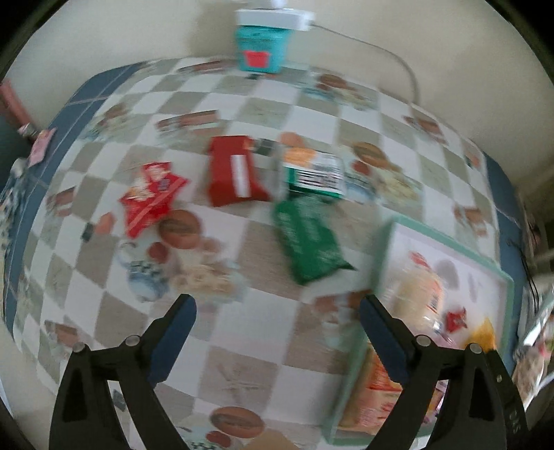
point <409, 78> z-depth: 25.8cm.
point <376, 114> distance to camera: 27.3cm.
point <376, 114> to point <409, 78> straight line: 14.0cm.
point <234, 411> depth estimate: 14.8cm.
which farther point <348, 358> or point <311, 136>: Point <311, 136>.
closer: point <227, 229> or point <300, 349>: Point <300, 349>.
